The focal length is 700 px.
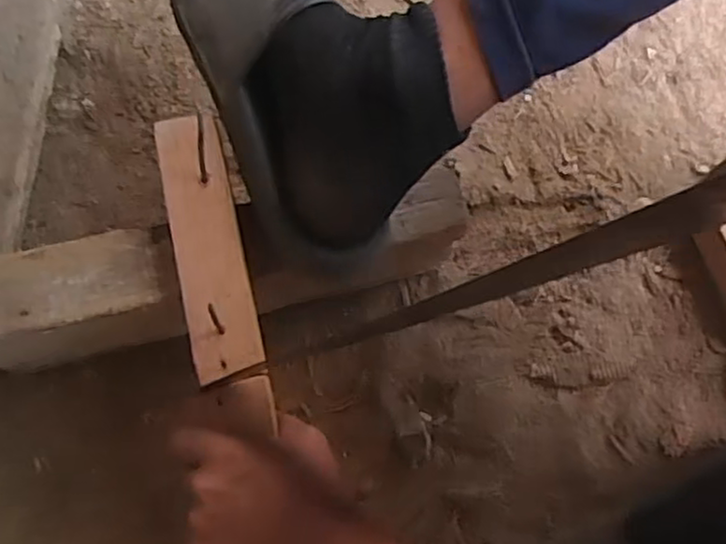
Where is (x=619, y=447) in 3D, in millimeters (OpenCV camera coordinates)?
(194, 132, 528)

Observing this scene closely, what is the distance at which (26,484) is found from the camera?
20.51 inches

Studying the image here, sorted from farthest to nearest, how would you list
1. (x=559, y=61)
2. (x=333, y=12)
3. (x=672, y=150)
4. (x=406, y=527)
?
1. (x=672, y=150)
2. (x=406, y=527)
3. (x=333, y=12)
4. (x=559, y=61)

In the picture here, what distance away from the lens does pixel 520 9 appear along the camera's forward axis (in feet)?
1.17

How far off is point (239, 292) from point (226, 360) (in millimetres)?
42

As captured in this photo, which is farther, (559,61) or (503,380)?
(503,380)

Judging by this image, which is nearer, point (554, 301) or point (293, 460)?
point (293, 460)

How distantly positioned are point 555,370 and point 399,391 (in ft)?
0.40

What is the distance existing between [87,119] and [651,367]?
1.670ft

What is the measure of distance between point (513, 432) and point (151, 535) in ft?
0.94

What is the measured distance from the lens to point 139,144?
0.60 metres

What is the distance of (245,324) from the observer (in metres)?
0.42

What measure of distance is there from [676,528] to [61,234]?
51.1cm

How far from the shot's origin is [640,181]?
58.5 cm

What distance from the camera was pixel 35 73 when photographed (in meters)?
0.60

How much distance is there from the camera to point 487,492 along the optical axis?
0.53 metres

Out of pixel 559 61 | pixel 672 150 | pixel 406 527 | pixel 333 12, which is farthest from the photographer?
pixel 672 150

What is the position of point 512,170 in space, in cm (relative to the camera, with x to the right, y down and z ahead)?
(12.6, -8.6, 59.2)

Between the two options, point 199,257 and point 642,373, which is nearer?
point 199,257

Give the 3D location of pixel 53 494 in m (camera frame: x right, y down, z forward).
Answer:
(-0.231, 0.167, 0.524)

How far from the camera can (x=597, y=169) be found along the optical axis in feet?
1.94

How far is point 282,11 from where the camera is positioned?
16.66 inches

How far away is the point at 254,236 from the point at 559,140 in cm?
28.4
